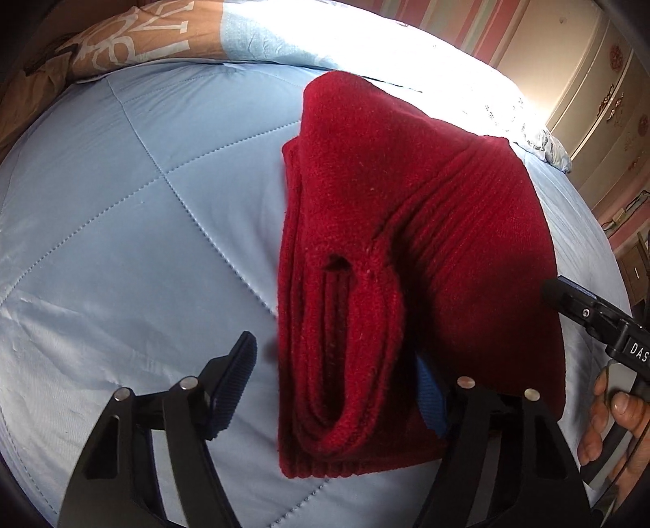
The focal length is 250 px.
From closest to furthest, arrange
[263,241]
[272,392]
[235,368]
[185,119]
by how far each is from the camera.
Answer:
[235,368] → [272,392] → [263,241] → [185,119]

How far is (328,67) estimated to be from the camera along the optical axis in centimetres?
39.5

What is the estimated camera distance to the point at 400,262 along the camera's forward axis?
101 mm

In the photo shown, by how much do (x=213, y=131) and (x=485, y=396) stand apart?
295 mm

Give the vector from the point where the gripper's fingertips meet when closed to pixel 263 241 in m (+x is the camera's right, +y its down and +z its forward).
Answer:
(-0.040, -0.052, 0.028)

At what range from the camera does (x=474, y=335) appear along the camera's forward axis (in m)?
0.098

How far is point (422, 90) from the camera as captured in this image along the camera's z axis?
1.402ft

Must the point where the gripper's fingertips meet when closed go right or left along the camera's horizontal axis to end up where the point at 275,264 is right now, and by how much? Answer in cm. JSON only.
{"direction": "left", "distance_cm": 3.1}

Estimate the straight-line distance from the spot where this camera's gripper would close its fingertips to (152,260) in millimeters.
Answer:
117

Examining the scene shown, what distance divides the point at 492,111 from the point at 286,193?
0.615 m

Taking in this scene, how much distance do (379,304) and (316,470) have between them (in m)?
0.085

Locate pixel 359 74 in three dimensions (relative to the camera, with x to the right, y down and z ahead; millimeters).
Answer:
(72, -410, 412)

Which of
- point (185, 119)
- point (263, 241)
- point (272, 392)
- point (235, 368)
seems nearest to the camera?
point (235, 368)

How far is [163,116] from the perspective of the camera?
0.221m

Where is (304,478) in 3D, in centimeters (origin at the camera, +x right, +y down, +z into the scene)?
(-1.1, 10.4, 9.0)

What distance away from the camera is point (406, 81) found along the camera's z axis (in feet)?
1.363

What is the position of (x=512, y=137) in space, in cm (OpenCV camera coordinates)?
(52.7, -36.9, 48.7)

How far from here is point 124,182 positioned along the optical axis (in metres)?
0.161

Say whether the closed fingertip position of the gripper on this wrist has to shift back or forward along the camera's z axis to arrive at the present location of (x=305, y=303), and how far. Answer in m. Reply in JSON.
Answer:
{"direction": "back", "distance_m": 0.023}

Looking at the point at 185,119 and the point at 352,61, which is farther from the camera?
the point at 352,61

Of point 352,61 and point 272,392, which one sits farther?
point 352,61

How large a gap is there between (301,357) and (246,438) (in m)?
0.054

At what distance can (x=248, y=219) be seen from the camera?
0.544 feet

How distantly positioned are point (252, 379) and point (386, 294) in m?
0.079

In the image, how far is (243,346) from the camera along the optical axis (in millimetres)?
97

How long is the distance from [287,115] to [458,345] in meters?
0.284

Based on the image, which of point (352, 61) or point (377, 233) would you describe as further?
point (352, 61)
